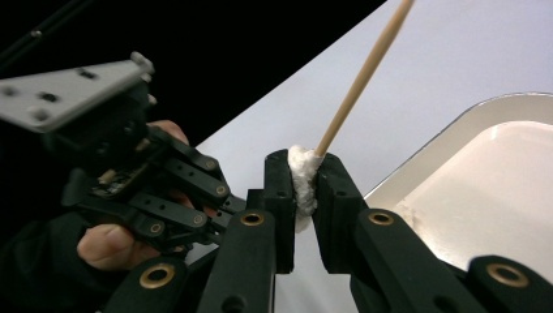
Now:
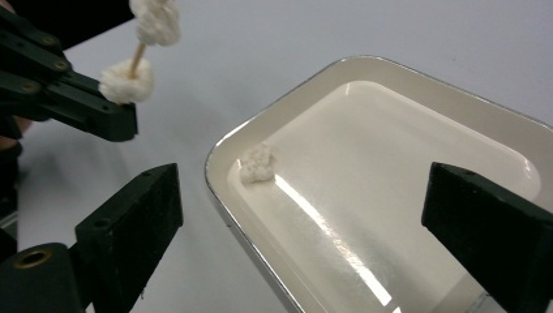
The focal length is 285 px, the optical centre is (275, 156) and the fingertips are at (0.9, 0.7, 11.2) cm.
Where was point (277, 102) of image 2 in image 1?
[412, 158]
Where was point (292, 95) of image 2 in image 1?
[427, 150]
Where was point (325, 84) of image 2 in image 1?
[464, 132]
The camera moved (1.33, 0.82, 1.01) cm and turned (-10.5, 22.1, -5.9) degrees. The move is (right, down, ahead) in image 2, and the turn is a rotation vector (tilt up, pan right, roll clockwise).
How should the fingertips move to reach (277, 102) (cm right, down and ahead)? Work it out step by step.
Same point in image 1: (412, 158)
Lens distortion: small, but there's too little parallax to triangulate reliably
Depth ≈ 19.6 cm
Right of the camera = (x - centre x) * depth / focal length = (277 - 275) * 19.6 / 285 = 0.1 cm
Down from the camera = (y - centre y) * depth / focal length = (102 - 156) * 19.6 / 285 = -3.7 cm
From the fingertips = (right, down, depth) - fingertips = (0.1, -3.7, 19.6) - (0.9, 0.7, 11.2) = (-0.8, -4.4, 8.4) cm
If I closed now, would that point be between the fingertips? no
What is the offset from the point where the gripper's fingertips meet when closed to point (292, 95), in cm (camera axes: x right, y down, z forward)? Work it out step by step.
Same point in image 1: (427, 150)
Lens distortion: small, but there's too little parallax to triangulate reliably
Depth ≈ 20.0 cm
Right of the camera = (x - centre x) * depth / focal length = (292 - 275) * 20.0 / 285 = 1.2 cm
Down from the camera = (y - centre y) * depth / focal length = (95 - 156) * 20.0 / 285 = -4.3 cm
From the fingertips = (right, down, depth) - fingertips = (1.2, -4.3, 20.0) - (0.9, 0.7, 11.2) = (0.3, -5.0, 8.8) cm
If I closed now, would that point be between the fingertips? no
